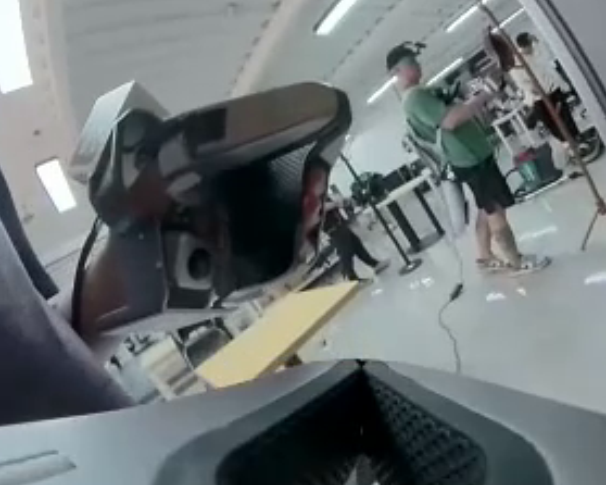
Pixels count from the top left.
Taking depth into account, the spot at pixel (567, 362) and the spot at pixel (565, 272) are 0.72 meters apart.
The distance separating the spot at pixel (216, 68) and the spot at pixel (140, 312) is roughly 3.56 meters.
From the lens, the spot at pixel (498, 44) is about 1.42 meters away.
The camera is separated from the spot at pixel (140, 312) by 0.19 meters.
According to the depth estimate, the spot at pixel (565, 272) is 1.51 meters from the camera.
